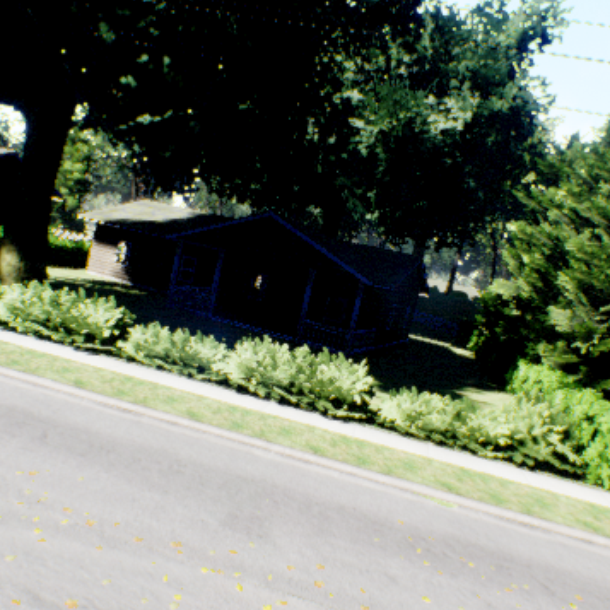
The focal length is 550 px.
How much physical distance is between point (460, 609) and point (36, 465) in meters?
6.08

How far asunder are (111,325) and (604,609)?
41.7 feet

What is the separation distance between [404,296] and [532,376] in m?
14.2

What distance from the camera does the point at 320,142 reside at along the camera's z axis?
131ft

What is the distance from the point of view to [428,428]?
13485 millimetres

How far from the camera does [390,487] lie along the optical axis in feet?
33.1

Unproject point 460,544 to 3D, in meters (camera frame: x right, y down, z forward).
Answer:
(2.42, 3.71, 8.35)

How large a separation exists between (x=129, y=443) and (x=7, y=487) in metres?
2.51

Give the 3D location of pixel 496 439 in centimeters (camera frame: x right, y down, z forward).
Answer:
(471, 332, 1325)

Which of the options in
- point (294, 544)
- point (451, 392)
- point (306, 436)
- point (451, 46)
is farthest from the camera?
point (451, 46)

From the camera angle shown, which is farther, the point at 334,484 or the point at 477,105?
the point at 477,105

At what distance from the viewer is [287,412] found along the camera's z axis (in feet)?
43.6

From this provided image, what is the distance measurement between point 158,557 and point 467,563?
172 inches

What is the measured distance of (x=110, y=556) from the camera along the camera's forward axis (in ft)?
20.1

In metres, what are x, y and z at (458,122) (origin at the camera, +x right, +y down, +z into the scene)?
(10.14, -11.99, 35.88)

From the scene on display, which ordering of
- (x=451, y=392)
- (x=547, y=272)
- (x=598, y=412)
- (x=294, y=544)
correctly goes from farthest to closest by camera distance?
(x=547, y=272)
(x=451, y=392)
(x=598, y=412)
(x=294, y=544)

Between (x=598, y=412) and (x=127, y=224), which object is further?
(x=127, y=224)

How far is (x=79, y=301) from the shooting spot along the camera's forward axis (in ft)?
53.9

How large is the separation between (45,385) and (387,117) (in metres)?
28.0

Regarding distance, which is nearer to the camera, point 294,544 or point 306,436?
point 294,544

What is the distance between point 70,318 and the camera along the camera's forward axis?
15.1 m

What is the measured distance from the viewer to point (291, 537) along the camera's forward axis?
743 centimetres

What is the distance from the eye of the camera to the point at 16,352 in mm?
13297
